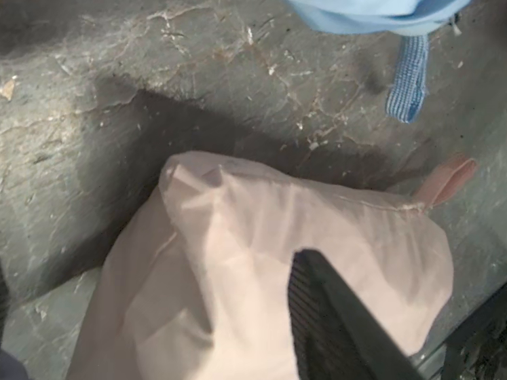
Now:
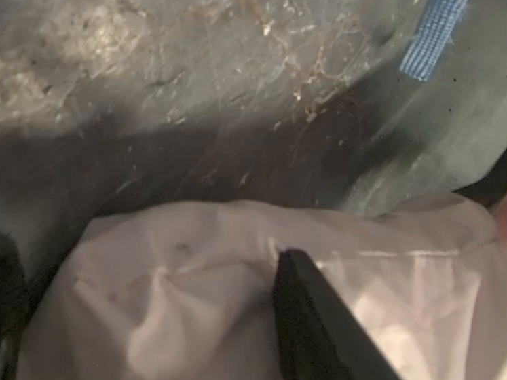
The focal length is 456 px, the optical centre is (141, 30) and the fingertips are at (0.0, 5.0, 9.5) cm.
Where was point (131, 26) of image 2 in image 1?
[173, 58]
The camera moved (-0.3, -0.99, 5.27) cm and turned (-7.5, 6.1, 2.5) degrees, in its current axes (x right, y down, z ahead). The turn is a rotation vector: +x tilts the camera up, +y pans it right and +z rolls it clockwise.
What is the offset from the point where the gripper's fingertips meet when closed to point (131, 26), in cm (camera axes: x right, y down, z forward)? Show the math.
Match in image 1: (173, 58)
Lens distortion: small, but non-square pixels can throw off triangulation
Estimated depth ≈ 9.2 cm
Right of the camera = (x - centre x) · depth / focal length = (131 - 141) · 9.2 / 456 = -0.2 cm
Down from the camera = (y - centre y) · depth / focal length = (26 - 30) · 9.2 / 456 = -0.1 cm
Offset = (right, down, depth) - fingertips = (-0.2, -0.1, 9.2) - (0.0, 5.0, 9.5) = (-0.2, -5.1, -0.3) cm
Between the fingers? no
